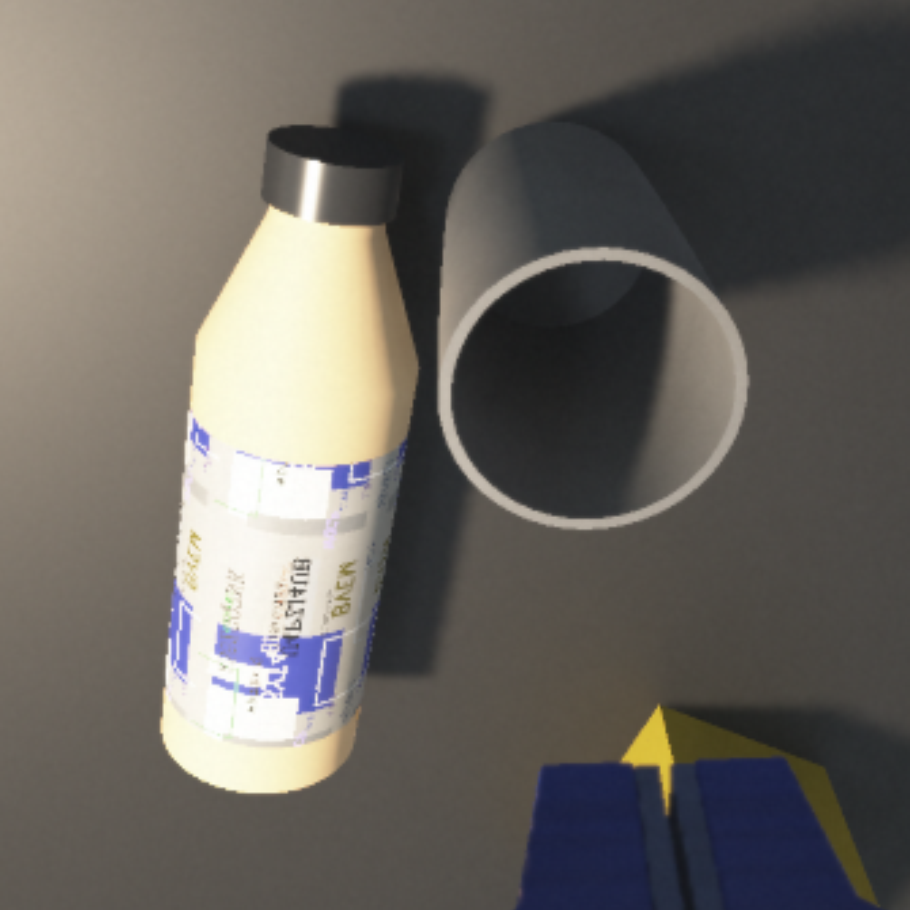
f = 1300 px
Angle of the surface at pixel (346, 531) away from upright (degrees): 56 degrees
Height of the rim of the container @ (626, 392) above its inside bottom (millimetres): 91mm
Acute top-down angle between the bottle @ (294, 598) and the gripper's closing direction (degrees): 77 degrees
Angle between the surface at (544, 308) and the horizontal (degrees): 0 degrees
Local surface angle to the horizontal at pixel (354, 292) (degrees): 37 degrees
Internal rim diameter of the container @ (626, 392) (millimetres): 52mm
